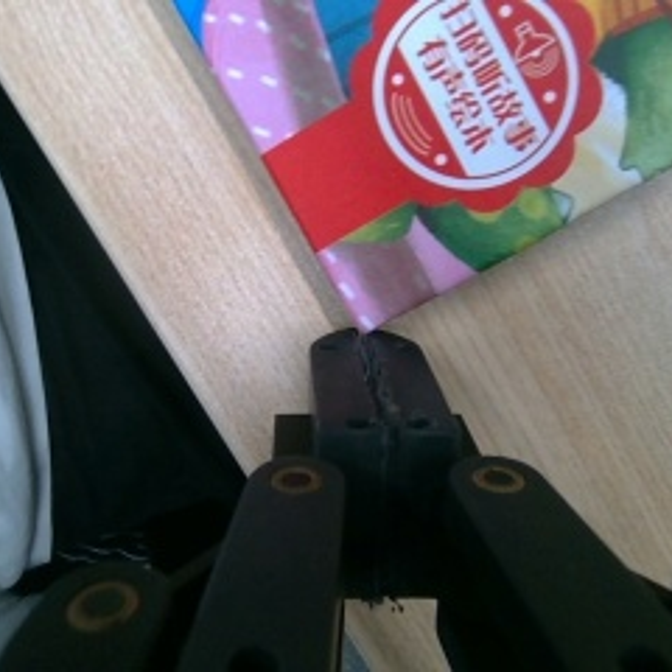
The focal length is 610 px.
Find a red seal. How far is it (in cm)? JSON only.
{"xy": [474, 105], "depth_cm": 8.8}
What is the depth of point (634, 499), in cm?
11.0
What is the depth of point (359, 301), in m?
0.096
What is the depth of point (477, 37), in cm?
8.6
